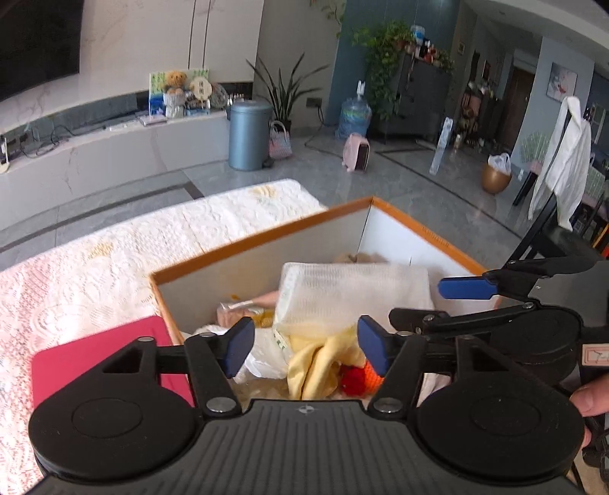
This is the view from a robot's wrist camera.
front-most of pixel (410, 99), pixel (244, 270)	Pixel (244, 270)
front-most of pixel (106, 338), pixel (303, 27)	Pixel (106, 338)
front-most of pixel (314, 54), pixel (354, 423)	Pixel (354, 423)
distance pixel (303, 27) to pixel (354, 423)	7.6 ft
